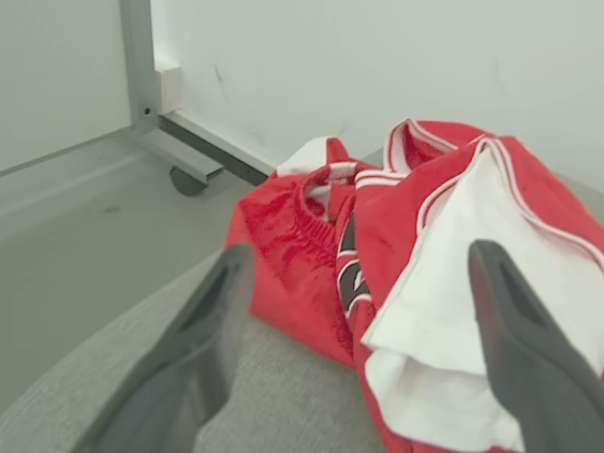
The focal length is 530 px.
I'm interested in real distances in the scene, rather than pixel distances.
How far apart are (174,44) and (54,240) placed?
1.322 ft

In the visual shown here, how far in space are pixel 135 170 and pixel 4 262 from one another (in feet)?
1.057

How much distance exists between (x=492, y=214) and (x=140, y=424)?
7.79 inches

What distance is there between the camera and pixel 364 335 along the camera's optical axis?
0.222m

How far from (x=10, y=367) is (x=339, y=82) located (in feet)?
1.927

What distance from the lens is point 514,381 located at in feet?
0.251

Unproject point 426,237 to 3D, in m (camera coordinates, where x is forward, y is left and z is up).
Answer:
(0.230, -0.056, -0.005)

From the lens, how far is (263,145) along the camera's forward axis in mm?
936

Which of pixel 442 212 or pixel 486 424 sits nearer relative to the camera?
pixel 486 424

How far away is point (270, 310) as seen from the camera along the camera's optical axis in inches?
10.96

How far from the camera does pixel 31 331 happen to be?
0.728 metres

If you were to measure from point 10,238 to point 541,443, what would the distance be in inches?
37.03

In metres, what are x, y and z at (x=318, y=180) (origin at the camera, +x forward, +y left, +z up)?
(0.364, -0.012, 0.032)

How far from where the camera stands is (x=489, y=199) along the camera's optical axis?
238mm

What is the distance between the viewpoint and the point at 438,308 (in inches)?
8.33

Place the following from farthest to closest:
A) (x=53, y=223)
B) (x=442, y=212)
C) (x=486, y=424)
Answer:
1. (x=53, y=223)
2. (x=442, y=212)
3. (x=486, y=424)

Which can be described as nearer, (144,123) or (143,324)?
(143,324)

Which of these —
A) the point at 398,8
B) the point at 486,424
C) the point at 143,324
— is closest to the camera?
the point at 486,424

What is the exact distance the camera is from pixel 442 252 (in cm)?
22.2

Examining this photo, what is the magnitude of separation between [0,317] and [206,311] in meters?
0.766

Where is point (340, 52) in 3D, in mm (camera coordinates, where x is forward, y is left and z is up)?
(765, -58, 255)

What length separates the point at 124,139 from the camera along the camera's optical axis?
42.47 inches
